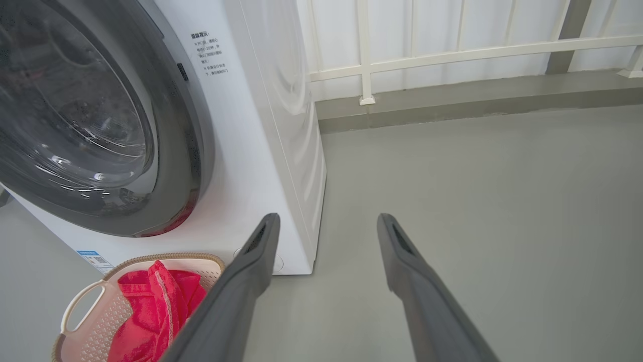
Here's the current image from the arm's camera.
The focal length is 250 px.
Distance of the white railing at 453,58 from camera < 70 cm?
no
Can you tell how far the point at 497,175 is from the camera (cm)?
approx. 73.3 cm
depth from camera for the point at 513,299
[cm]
approx. 45.5 cm
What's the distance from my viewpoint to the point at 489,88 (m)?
approx. 1.096 m
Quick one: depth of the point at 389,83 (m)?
approx. 1.241 m
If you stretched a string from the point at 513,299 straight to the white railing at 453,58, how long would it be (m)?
approx. 1.000 m
